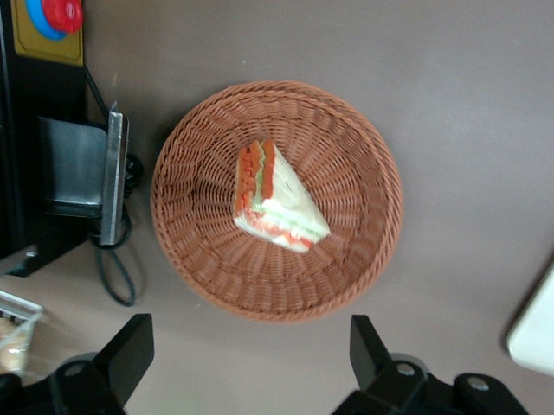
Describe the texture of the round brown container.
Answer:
It has a woven, wicker-like texture.
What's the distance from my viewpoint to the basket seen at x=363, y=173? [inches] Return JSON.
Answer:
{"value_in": 15.7}
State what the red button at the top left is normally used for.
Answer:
Emergency stopping a machine
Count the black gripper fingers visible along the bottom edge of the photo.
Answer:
Two
